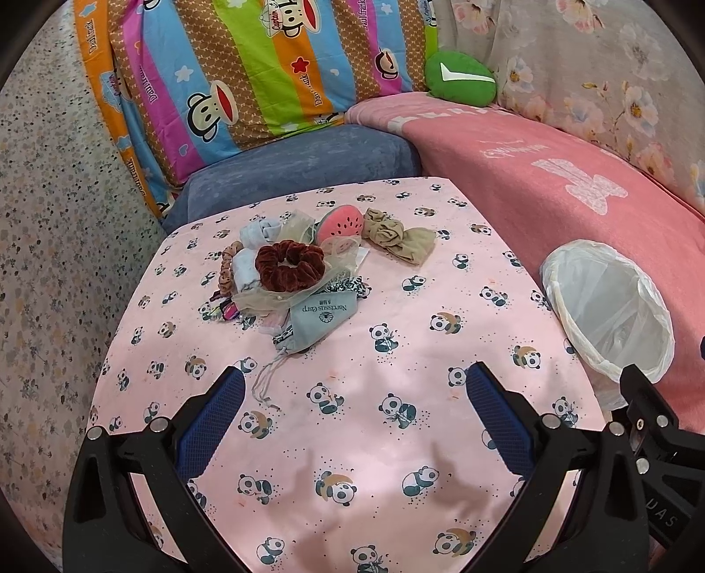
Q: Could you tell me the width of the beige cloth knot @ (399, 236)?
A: 4.5 cm
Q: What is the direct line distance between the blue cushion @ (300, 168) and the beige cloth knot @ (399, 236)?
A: 48.6 cm
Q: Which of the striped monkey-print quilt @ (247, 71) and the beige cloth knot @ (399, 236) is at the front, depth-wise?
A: The beige cloth knot
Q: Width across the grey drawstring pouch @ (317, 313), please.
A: 4.7 cm
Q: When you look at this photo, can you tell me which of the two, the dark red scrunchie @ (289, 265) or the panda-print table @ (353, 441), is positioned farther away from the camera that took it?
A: The dark red scrunchie
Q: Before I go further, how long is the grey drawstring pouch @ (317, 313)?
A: 10.6 cm
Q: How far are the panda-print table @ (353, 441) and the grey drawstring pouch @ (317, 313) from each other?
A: 13.9 cm
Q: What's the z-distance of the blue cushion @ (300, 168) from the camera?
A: 69.4 cm
